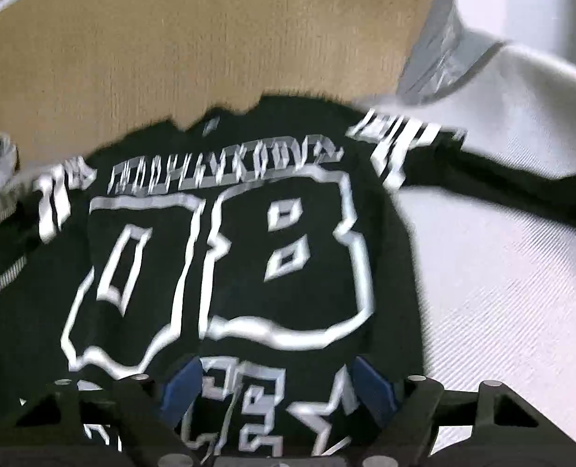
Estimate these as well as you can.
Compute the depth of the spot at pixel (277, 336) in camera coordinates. Roughly 21.7 centimetres.
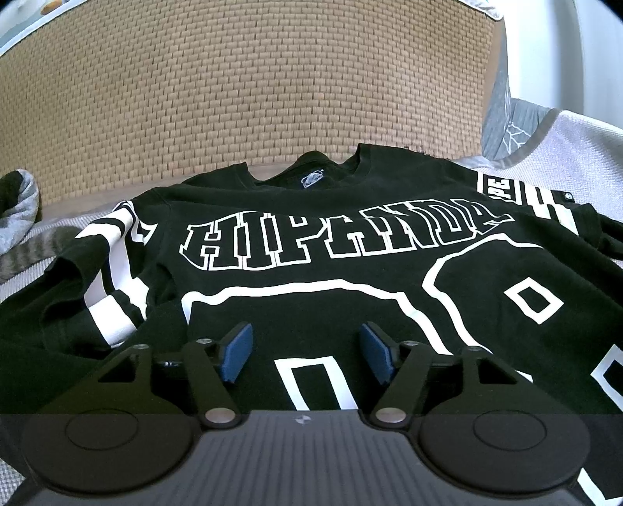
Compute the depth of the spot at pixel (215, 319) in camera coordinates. Roughly 14.9 centimetres.
